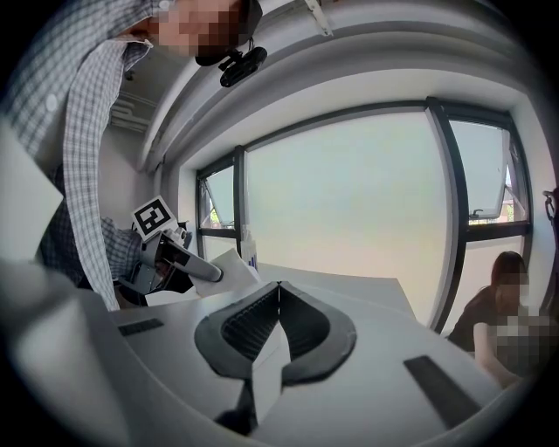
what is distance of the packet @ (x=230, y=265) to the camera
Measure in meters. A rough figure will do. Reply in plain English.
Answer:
From where the picture was taken, the packet @ (x=230, y=265) is about 0.23 m away.
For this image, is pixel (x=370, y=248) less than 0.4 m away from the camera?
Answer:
No.
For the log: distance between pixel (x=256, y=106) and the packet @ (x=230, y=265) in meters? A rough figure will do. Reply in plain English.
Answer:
The 3D distance between pixel (x=256, y=106) and the packet @ (x=230, y=265) comes to 1.01 m.
